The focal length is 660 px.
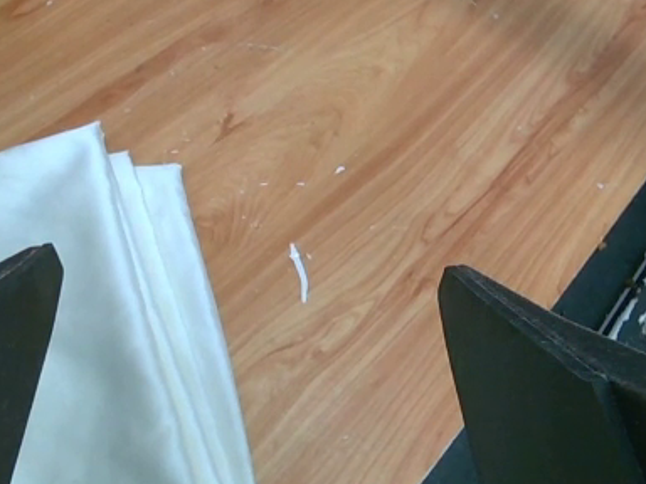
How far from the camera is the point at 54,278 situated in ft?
0.467

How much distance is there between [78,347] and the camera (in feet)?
0.954

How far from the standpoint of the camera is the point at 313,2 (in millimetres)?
446

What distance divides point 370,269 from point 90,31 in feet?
0.754

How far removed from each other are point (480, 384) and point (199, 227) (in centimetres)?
24.4

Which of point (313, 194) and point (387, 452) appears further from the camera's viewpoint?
point (313, 194)

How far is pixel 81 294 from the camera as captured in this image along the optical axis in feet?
0.978

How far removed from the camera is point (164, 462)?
0.271 meters

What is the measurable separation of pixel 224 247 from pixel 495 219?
0.522ft

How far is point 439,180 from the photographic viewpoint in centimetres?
39.8

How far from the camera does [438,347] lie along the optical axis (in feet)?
1.146

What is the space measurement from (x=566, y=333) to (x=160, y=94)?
1.069 feet

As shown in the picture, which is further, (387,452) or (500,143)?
(500,143)

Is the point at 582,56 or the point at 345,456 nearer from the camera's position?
the point at 345,456

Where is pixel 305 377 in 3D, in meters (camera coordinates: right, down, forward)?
(-0.009, 0.065, 0.326)

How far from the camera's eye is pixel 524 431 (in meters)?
0.109

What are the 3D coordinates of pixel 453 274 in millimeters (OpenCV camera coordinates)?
(28, 7, 145)

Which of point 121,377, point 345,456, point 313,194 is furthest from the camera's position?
point 313,194

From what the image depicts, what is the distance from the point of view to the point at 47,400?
0.921ft

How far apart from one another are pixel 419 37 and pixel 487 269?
17.3 cm

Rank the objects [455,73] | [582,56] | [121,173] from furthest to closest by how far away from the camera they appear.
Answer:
[582,56]
[455,73]
[121,173]

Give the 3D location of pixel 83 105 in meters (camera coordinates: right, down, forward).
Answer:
(-0.141, -0.080, 0.369)

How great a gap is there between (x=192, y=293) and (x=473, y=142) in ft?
0.669
